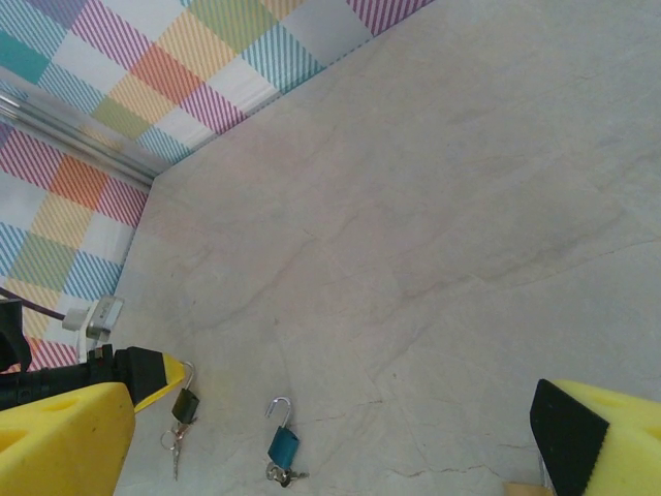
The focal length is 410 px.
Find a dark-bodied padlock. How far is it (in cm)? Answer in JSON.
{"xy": [184, 408], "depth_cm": 44.9}
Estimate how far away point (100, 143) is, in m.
0.824
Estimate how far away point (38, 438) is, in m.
0.066
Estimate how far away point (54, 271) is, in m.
0.746
